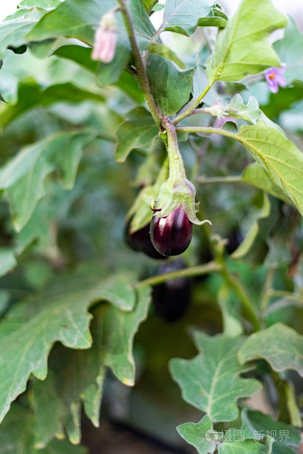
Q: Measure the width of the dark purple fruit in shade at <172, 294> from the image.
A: roughly 4.4 centimetres
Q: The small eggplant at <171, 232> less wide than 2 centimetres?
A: no
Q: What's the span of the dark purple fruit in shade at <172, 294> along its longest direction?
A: roughly 7.1 centimetres
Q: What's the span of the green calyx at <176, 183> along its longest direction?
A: roughly 7.5 centimetres
